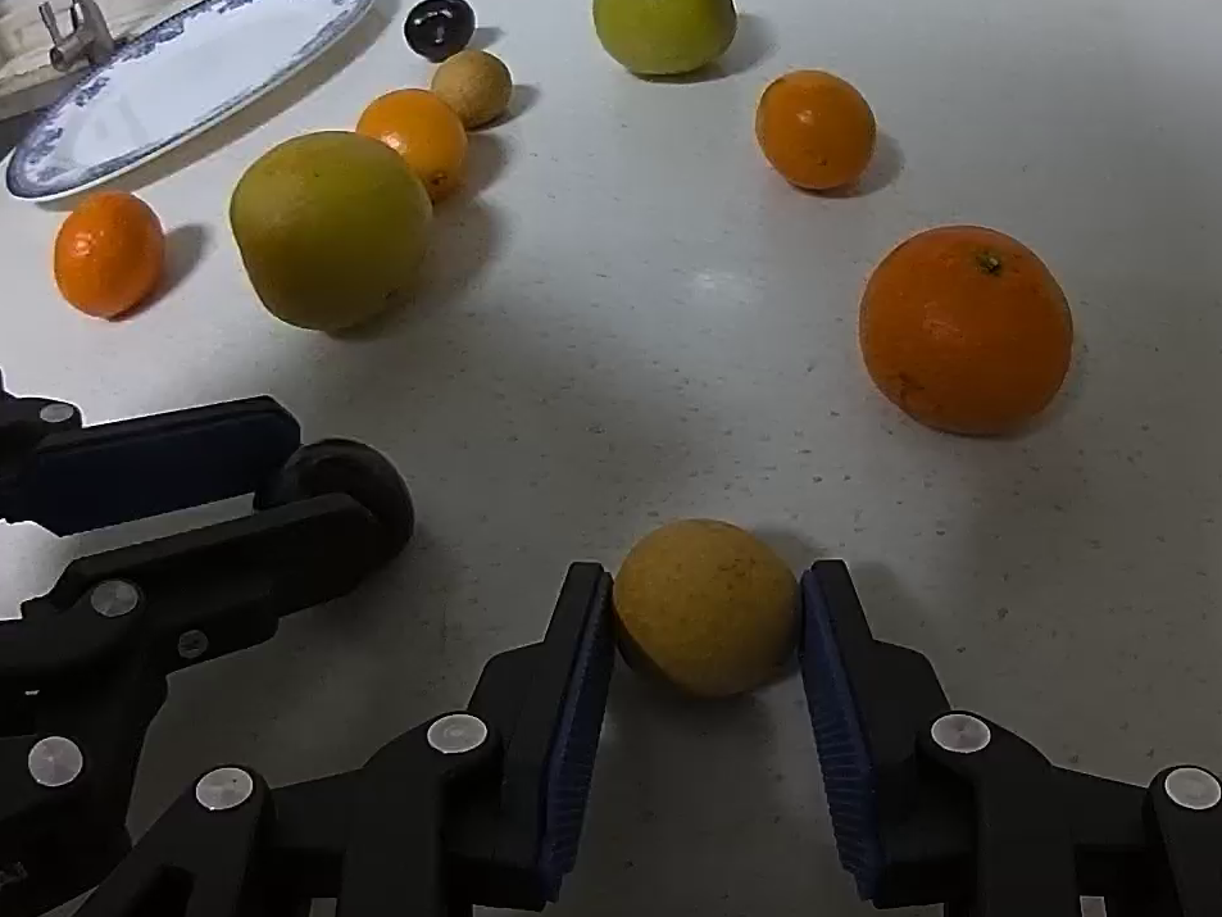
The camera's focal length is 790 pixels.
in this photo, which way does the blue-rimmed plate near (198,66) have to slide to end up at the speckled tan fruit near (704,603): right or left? right
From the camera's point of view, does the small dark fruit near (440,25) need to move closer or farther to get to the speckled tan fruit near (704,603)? closer
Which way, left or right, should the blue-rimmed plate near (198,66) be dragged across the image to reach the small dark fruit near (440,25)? right
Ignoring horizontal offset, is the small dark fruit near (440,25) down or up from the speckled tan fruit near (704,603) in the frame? up
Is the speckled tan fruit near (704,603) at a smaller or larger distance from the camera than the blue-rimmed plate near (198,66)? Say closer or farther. closer
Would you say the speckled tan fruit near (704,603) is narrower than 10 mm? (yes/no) No.
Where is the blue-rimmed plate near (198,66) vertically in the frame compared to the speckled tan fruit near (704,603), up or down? up
